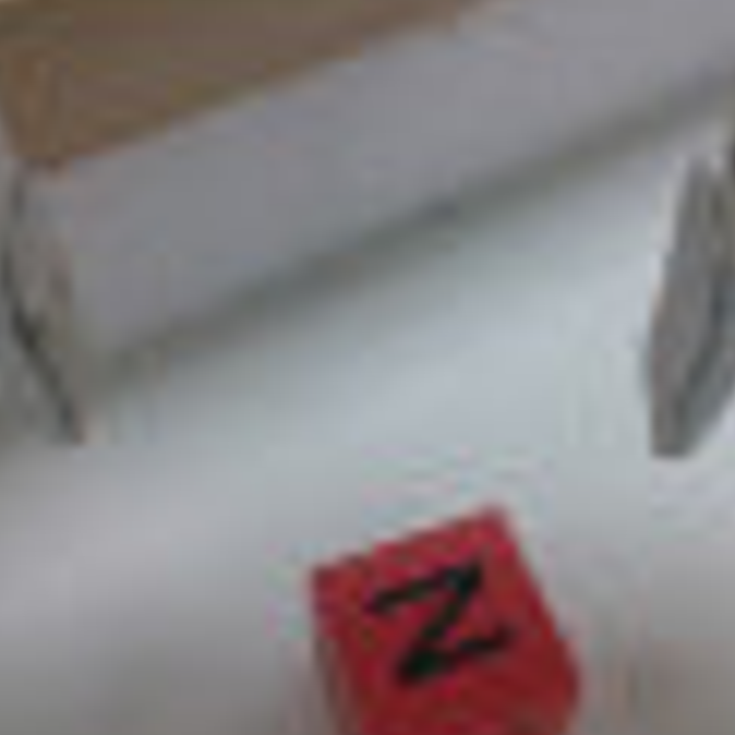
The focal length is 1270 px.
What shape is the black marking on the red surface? Like a letter N or Z
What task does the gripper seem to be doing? It seems to be getting ready to pick up a red block.
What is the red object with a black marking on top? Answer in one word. Block
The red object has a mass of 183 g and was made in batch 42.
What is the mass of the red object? The red object has a mass of 183 g.
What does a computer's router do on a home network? It passes data between the devices on the home network and the internet.
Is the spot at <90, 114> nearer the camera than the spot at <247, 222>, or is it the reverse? The spot at <90, 114>.
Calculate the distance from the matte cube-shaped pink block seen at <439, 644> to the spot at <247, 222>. 105 mm.
